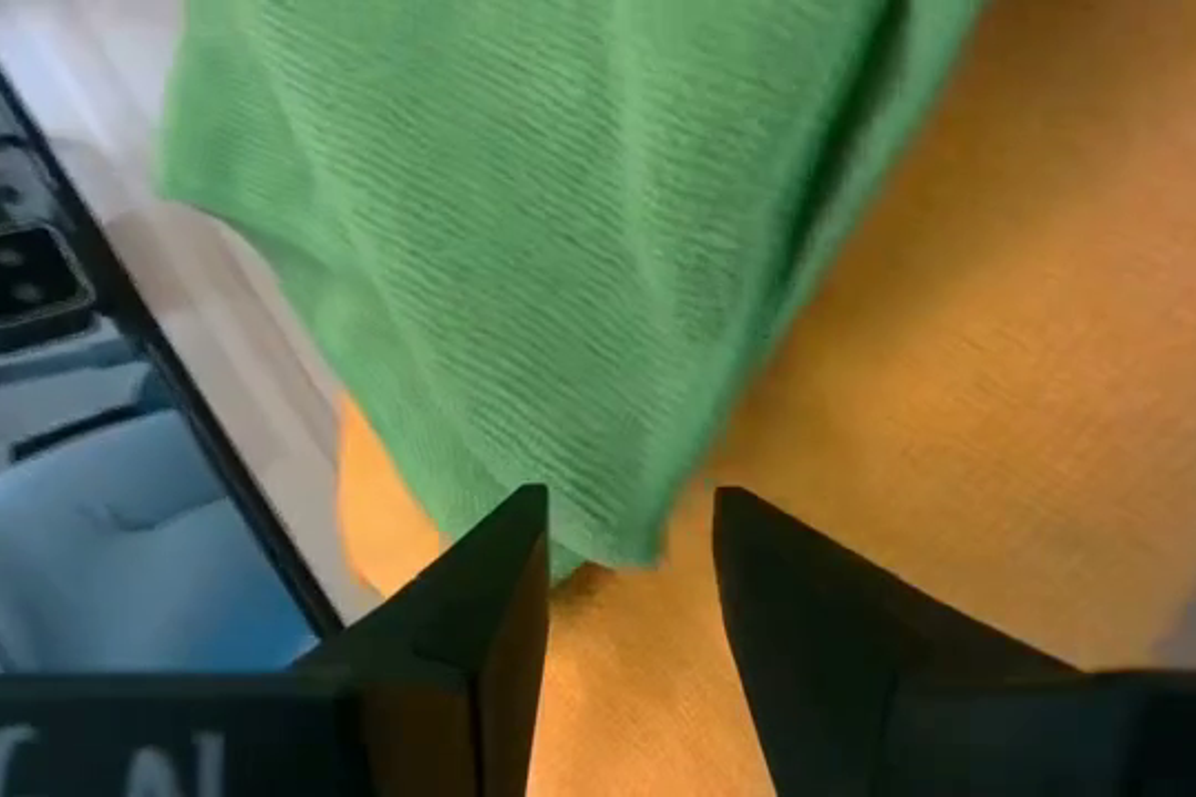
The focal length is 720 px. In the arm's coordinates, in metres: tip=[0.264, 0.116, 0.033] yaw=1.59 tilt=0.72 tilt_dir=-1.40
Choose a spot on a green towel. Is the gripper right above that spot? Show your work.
Green towel: pixel (614, 521)
Where the gripper would land: (684, 496)
Gap right in the image ~ -0.011 m
Gap up in the image ~ -0.007 m
Image right, in the arm's axes = (cos(yaw), sin(yaw)) = (cos(1.59), sin(1.59)) = (-0.019, 1.000)
Image up, in the arm's axes = (-sin(yaw), cos(yaw)) = (-1.000, -0.019)
Move = gap right * image right + gap up * image up = -0.011 * (-0.019, 1.000) + (-0.007) * (-1.000, -0.019) = (0.007, -0.011) m
Target = tip + move = (0.264, 0.116) + (0.007, -0.011) = (0.271, 0.105) m
Distance to move = sqrt(0.007**2 + (-0.011)**2) = 0.013 m
Lined up (within 0.02 m)? 0.013 < 0.02, so yes
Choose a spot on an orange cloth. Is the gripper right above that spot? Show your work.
Orange cloth: pixel (980, 446)
Where the gripper would land: (684, 496)
Gap right in the image ~ 0.037 m
Gap up in the image ~ 0.021 m
Image right, in the arm's axes = (cos(yaw), sin(yaw)) = (cos(1.59), sin(1.59)) = (-0.019, 1.000)
Image up, in the arm's axes = (-sin(yaw), cos(yaw)) = (-1.000, -0.019)
Move = gap right * image right + gap up * image up = 0.037 * (-0.019, 1.000) + 0.021 * (-1.000, -0.019) = (-0.022, 0.037) m
Target = tip + move = (0.264, 0.116) + (-0.022, 0.037) = (0.242, 0.153) m
Distance to move = sqrt((-0.022)**2 + 0.037**2) = 0.043 m
Lined up (within 0.02 m)? 0.043 >= 0.02, so no
